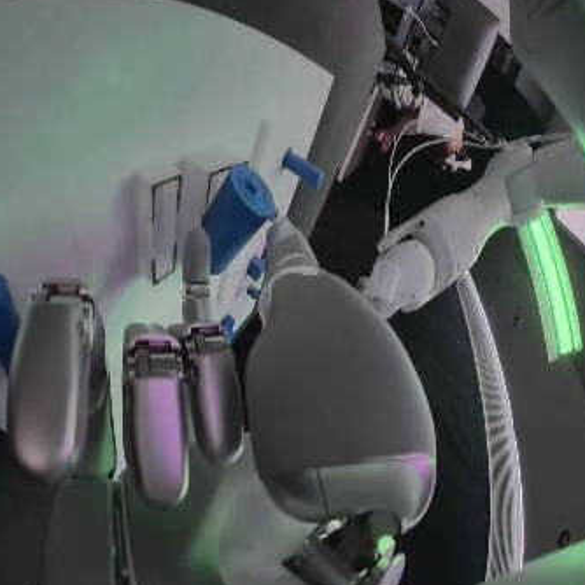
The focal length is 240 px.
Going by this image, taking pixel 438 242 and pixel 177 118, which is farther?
pixel 438 242

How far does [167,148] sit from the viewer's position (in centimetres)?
10.1

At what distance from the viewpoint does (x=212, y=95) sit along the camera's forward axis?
0.111 meters

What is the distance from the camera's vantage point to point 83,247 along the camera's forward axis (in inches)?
3.06

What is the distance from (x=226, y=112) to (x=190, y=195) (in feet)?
0.171

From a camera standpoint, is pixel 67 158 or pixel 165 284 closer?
pixel 67 158

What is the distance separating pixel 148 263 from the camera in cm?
11.6

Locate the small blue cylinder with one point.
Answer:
[237,219]

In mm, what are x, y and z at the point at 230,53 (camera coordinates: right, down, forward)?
(-29, -109, 105)

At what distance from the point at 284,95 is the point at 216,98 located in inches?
3.57

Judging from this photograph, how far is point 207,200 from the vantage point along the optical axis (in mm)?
127

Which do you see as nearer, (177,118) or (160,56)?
(160,56)

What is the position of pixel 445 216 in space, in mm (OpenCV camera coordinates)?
(254, -98, 346)

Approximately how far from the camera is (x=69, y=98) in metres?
0.046

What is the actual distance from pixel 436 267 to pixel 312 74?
0.922ft

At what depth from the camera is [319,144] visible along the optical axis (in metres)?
0.363

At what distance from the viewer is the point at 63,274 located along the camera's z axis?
7.2cm

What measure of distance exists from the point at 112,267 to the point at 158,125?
6.4 centimetres
